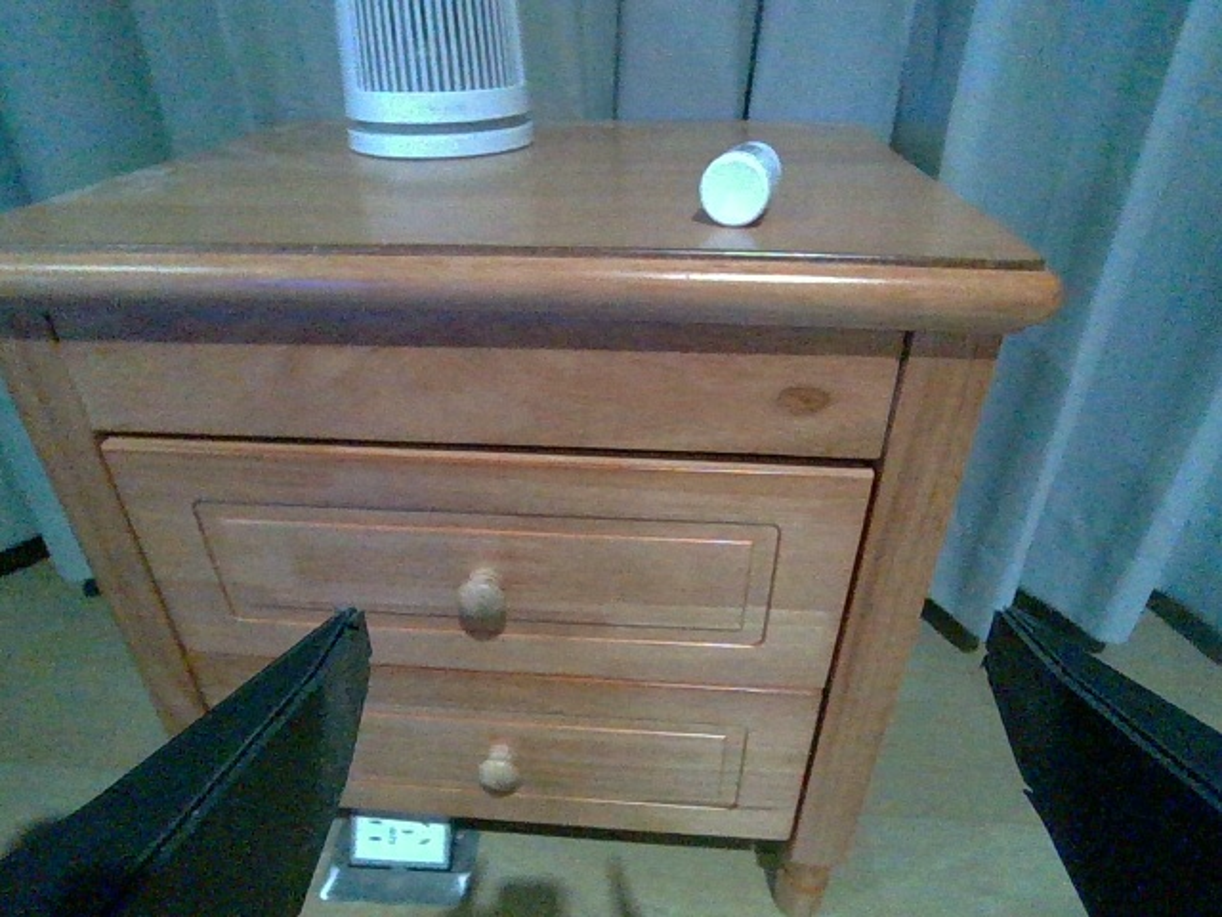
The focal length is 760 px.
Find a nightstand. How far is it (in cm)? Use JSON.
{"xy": [571, 289], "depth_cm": 30.2}
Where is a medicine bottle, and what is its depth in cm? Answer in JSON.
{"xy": [737, 184], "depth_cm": 32.5}
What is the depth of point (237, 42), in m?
0.675
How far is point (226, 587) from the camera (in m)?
0.420
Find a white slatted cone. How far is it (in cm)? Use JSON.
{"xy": [430, 75], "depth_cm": 47.6}
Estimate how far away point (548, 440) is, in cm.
35.5
